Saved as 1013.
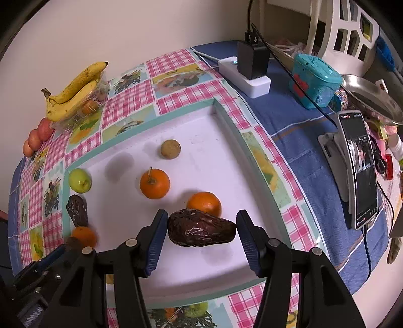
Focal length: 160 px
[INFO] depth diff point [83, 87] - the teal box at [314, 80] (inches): 3.8
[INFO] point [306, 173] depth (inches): 6.7
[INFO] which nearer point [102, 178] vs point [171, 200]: point [171, 200]
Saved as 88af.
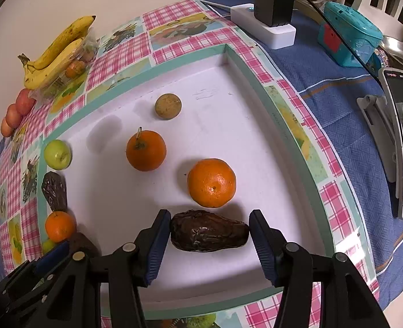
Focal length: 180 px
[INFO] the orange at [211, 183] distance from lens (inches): 4.6
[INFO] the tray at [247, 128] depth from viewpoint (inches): 6.1
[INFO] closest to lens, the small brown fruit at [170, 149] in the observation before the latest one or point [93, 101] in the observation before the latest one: small brown fruit at [170, 149] in the observation before the latest one
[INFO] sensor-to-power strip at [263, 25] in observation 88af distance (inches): 6.9
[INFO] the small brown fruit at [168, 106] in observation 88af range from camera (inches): 6.1
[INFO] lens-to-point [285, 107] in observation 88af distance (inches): 6.3
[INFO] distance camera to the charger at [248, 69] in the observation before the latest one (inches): 8.0
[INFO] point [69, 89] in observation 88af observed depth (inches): 9.9
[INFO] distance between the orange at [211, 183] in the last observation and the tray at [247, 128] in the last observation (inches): 2.7
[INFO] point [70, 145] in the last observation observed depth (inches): 7.8
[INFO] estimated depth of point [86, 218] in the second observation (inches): 6.3
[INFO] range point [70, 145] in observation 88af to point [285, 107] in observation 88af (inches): 10.9
